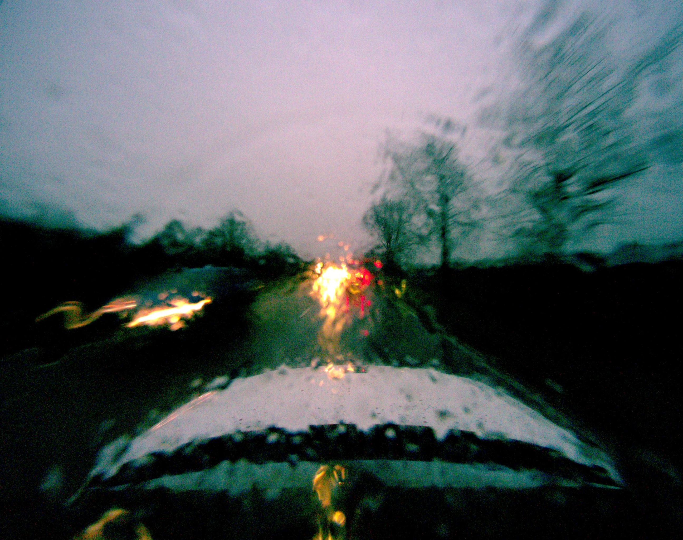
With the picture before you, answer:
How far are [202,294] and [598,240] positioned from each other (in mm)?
10313

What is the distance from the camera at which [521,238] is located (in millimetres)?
9440

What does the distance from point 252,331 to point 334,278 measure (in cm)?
3817

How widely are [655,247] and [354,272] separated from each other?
1449 cm

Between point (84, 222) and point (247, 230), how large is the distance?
1907cm

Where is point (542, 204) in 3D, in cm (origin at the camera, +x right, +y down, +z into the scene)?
(709, -227, 922)

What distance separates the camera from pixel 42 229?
405 inches

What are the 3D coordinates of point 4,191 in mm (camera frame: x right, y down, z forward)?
(-10887, -2402, 8130)

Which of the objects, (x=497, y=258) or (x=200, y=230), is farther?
(x=200, y=230)

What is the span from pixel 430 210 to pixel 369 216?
58.5 feet

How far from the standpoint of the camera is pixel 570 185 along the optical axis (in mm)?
7019

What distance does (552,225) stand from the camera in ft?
27.6

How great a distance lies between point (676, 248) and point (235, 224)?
29969 mm

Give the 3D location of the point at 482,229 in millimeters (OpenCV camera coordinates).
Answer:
(6467, -1830, 12181)

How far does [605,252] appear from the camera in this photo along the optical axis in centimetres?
694

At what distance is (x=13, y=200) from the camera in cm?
830

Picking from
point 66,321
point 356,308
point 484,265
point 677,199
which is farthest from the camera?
point 356,308

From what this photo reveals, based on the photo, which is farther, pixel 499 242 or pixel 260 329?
pixel 499 242

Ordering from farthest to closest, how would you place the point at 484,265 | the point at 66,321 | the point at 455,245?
the point at 455,245
the point at 484,265
the point at 66,321

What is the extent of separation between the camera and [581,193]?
709 cm

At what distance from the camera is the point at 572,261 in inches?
311

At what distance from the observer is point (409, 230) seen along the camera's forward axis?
28707 millimetres

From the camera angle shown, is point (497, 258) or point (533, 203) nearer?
point (533, 203)
